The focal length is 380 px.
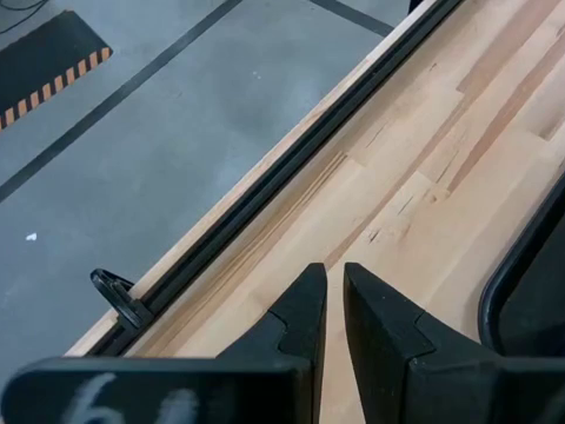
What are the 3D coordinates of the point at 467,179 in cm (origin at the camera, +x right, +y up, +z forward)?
(19.1, 3.3, 38.1)

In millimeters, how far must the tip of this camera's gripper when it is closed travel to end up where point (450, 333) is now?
46

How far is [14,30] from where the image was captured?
2062 millimetres

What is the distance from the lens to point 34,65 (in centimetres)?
191.8

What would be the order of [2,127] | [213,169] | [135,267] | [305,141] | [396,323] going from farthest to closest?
[2,127] > [213,169] > [135,267] > [305,141] > [396,323]

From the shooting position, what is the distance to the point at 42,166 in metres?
1.640

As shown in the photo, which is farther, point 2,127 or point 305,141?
point 2,127

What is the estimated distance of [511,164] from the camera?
38.0 centimetres

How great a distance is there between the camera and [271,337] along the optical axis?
0.207 ft

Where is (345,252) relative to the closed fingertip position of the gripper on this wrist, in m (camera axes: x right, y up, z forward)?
(0.046, -0.020, 0.262)

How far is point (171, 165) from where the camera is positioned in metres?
1.528

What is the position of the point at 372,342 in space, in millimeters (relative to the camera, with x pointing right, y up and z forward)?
(18, -26, 76)

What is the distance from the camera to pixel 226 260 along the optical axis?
38.7 centimetres

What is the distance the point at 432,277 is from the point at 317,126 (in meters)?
0.197

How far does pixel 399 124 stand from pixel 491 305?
8.47 inches

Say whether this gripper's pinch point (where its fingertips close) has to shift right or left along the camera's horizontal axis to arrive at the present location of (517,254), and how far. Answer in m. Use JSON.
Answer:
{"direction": "right", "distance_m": 0.191}

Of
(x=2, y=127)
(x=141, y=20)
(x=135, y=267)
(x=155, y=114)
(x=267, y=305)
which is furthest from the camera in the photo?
(x=141, y=20)

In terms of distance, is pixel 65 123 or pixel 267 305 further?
pixel 65 123

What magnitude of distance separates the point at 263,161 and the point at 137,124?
4.585 ft

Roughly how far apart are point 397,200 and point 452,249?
0.071 metres

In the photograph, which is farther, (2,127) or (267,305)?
(2,127)

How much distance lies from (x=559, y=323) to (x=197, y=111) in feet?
5.028

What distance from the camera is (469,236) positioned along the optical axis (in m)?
0.356

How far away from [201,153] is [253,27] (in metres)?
0.702

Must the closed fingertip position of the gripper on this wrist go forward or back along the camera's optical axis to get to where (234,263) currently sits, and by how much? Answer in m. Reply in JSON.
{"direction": "forward", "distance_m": 0.276}

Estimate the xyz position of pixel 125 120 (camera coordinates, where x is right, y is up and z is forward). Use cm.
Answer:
(-67.1, 39.1, 167.0)

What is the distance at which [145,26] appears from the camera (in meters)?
1.916
